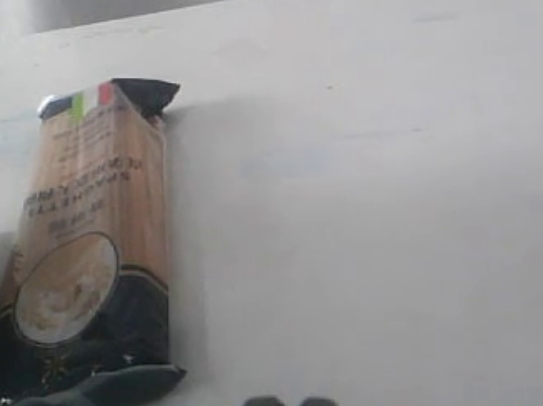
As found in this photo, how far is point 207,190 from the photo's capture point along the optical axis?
0.468 meters

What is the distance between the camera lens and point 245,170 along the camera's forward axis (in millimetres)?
476

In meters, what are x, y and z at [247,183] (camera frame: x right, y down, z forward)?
(-0.014, -0.011, 0.464)

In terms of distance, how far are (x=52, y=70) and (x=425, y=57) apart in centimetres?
29.6

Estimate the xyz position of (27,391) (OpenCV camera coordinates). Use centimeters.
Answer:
(-9.8, 7.6, 32.7)

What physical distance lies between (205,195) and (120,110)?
0.246 feet

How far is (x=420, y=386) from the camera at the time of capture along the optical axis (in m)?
0.320

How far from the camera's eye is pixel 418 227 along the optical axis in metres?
0.401

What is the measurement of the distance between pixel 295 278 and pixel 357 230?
0.044 meters

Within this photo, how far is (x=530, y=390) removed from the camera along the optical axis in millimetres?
308

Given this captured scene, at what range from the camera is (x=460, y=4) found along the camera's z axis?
1.964 feet

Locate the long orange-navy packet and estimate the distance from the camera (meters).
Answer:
[87,270], 0.371 meters

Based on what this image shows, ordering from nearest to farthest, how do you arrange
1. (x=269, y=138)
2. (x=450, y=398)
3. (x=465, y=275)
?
1. (x=450, y=398)
2. (x=465, y=275)
3. (x=269, y=138)

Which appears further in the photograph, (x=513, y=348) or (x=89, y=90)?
(x=89, y=90)

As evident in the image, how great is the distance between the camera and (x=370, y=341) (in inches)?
13.58

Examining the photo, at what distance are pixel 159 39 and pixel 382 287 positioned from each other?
0.366m

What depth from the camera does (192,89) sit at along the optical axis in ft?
1.900

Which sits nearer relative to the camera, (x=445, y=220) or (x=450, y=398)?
(x=450, y=398)
